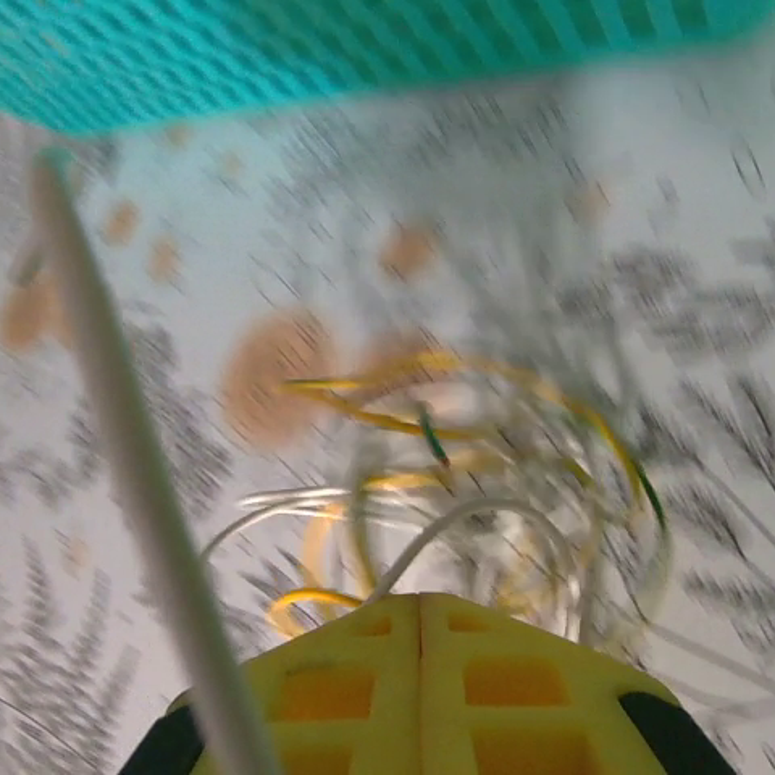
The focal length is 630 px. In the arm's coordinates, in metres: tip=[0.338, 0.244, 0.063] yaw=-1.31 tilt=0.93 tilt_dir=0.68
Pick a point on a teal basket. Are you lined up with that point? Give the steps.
Teal basket: at (75, 65)
Spot straight below the gripper: (524, 629)
Gap right in the picture: about -0.113 m
Gap up in the picture: about 0.166 m
Picture right, in the arm's axes = (cos(yaw), sin(yaw)) = (cos(-1.31), sin(-1.31)) = (0.258, -0.966)
Picture up, in the arm's axes = (-sin(yaw), cos(yaw)) = (0.966, 0.258)
Move = gap right * picture right + gap up * picture up = -0.113 * (0.258, -0.966) + 0.166 * (0.966, 0.258) = (0.131, 0.152) m
Goal = tip + move = (0.338, 0.244) + (0.131, 0.152) = (0.469, 0.396) m
Length of the move = sqrt(0.131^2 + 0.152^2) = 0.201 m
Lined up (within 0.02 m)? 0.201 >= 0.02, so no
